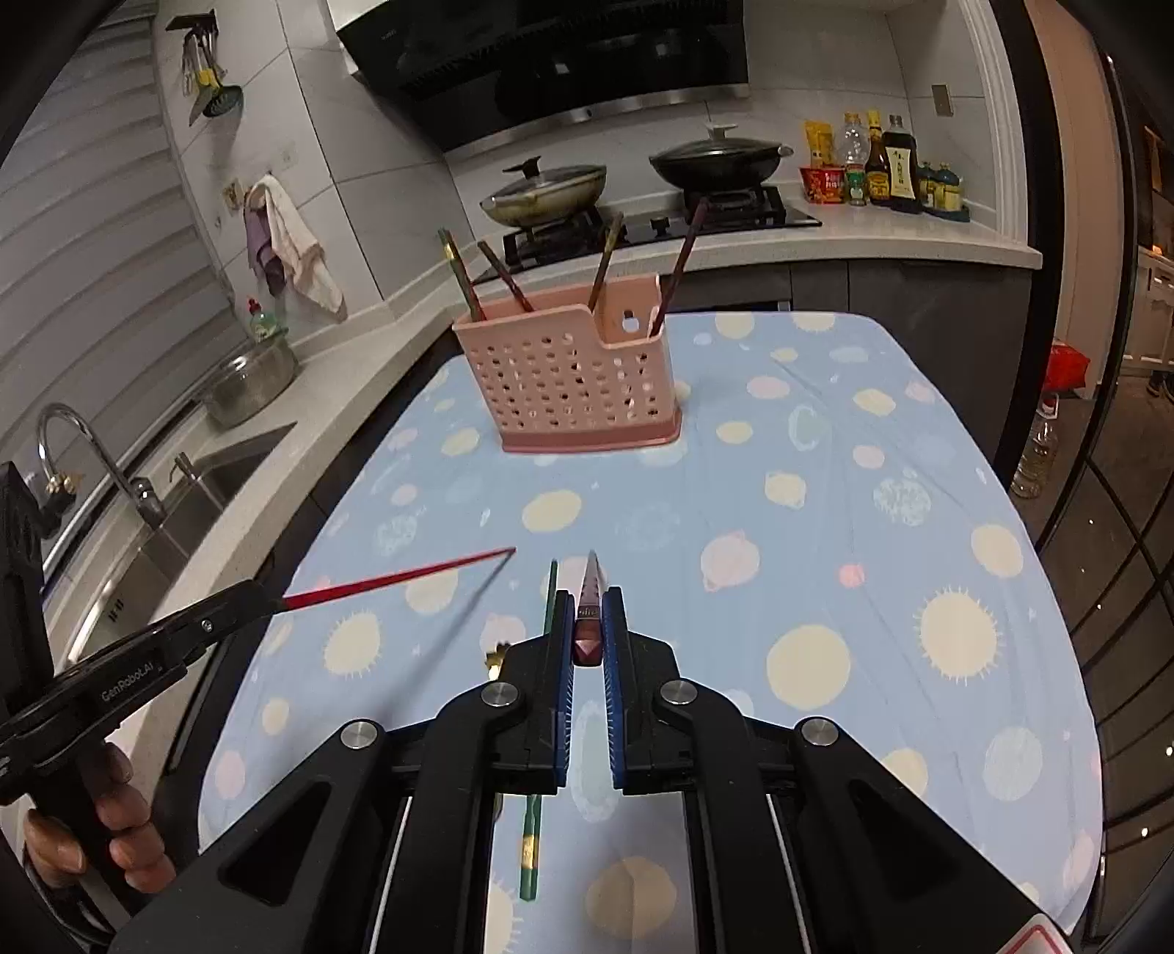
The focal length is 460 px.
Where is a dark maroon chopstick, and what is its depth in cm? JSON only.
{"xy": [674, 279], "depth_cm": 35.1}
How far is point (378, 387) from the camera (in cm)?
64.1
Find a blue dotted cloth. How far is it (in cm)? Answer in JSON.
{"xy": [825, 548], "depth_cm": 28.5}
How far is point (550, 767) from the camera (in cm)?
6.5
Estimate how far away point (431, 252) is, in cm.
103.1
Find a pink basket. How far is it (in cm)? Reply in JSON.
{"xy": [569, 379], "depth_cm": 38.8}
